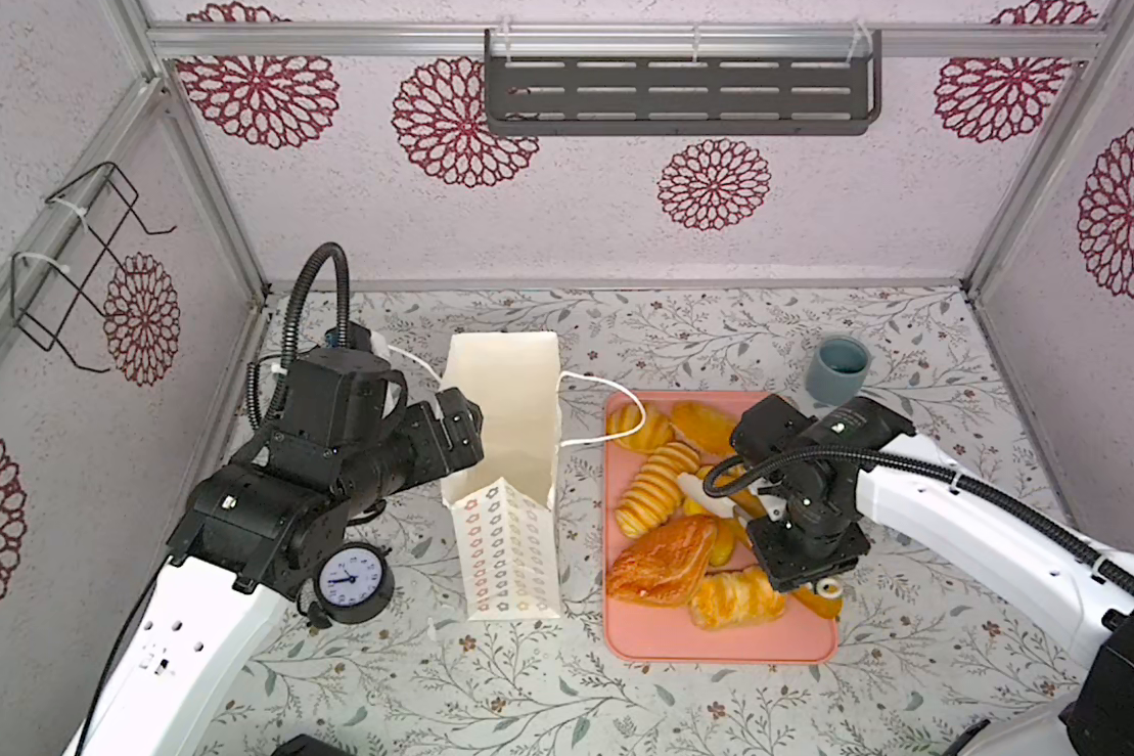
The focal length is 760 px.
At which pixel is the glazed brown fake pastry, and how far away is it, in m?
(665, 565), 0.856 m
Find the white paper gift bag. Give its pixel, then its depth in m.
(503, 498), 0.724 m
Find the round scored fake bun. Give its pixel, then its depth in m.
(649, 428), 1.014 m
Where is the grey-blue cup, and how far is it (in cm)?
(835, 375), 104.8 cm
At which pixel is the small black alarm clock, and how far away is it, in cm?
(353, 582), 89.3 cm
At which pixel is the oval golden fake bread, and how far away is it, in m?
(690, 417), 1.021 m
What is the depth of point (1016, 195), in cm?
113.3
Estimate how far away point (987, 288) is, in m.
1.263
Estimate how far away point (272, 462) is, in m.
0.514
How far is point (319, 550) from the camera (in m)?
0.485
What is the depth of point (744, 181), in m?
1.146
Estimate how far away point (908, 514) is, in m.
0.541
